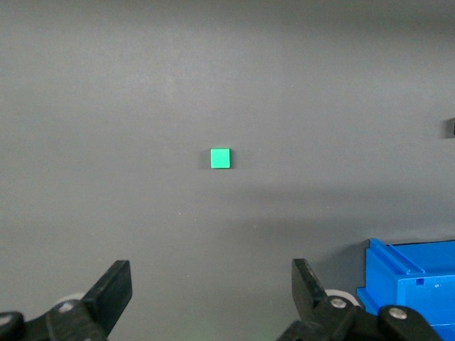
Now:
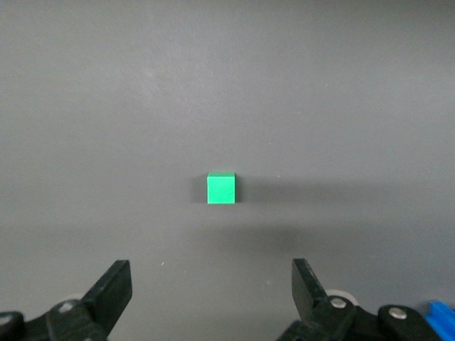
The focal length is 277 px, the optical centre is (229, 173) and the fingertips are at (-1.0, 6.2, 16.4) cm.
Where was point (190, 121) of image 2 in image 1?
[198, 112]
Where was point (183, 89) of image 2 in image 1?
[193, 90]
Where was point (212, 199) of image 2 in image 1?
[214, 165]
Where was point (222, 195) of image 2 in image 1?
[220, 161]
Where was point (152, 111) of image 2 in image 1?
[172, 106]
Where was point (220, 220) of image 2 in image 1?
[219, 181]
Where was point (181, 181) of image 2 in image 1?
[192, 154]
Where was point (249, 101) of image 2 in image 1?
[239, 97]
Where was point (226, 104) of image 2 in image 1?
[223, 100]
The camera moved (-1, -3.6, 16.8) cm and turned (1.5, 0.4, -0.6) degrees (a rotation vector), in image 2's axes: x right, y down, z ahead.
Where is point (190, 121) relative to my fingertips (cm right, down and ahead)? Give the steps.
Match in image 1: (198, 112)
Lens distortion: small
With the camera's turn undone = (198, 112) rotated by (-1.5, -0.4, 0.6) degrees = (197, 119)
Parallax in x = 197 - 190 = 7 px, too small to triangulate
Depth ≈ 36.8 cm
Right of the camera = (x - centre x) × depth / focal length = (190 - 229) × 36.8 / 277 = -5.2 cm
Down from the camera = (y - centre y) × depth / focal length = (121 - 173) × 36.8 / 277 = -6.9 cm
From the fingertips = (right, down, depth) - fingertips = (-5.2, -6.9, 36.8) - (-1.0, 6.2, 16.4) = (-4.2, -13.1, 20.4) cm
Would closing now pinch that exact spot? no
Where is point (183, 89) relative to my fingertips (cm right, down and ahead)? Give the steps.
Match in image 1: (193, 90)
Lens distortion: small
With the camera's turn undone = (193, 90) rotated by (-1.5, -0.4, 0.6) degrees = (192, 97)
Parallax in x = 192 - 183 = 9 px, too small to triangulate
Depth ≈ 36.1 cm
Right of the camera = (x - centre x) × depth / focal length = (183 - 229) × 36.1 / 277 = -6.0 cm
Down from the camera = (y - centre y) × depth / focal length = (89 - 173) × 36.1 / 277 = -10.9 cm
From the fingertips = (right, down, depth) - fingertips = (-6.0, -10.9, 36.1) - (-1.0, 6.2, 16.4) = (-5.0, -17.1, 19.7) cm
Would closing now pinch that exact spot? no
